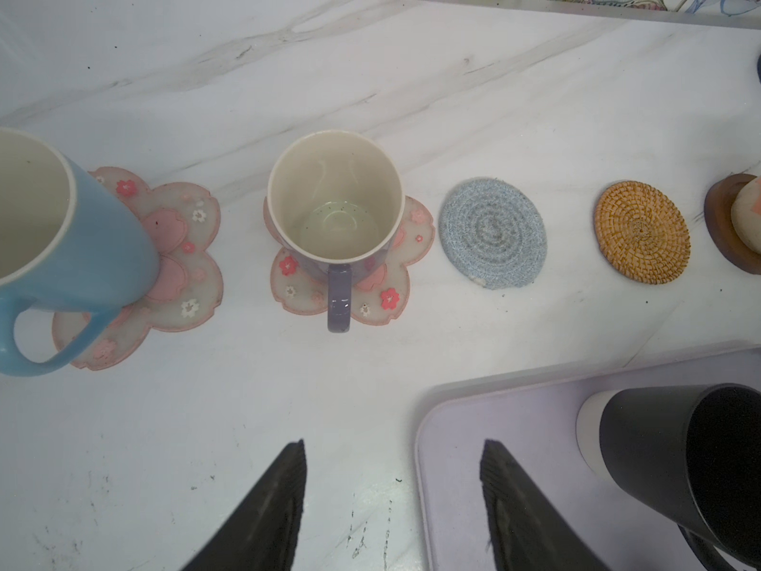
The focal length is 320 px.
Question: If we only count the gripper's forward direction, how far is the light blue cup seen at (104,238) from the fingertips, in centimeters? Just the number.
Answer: 11.3

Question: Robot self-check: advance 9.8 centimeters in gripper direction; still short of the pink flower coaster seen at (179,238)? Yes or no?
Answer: Yes

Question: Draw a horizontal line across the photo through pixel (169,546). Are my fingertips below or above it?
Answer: Above

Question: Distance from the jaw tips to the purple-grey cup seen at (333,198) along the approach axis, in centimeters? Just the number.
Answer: 21.9

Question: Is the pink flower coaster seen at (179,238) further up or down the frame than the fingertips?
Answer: Up

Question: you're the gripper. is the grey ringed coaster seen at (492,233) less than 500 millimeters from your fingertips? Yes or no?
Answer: Yes

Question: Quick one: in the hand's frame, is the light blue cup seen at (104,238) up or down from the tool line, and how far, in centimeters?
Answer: 2.4 up

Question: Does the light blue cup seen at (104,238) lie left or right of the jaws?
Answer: left

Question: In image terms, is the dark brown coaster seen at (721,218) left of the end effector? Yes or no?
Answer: No

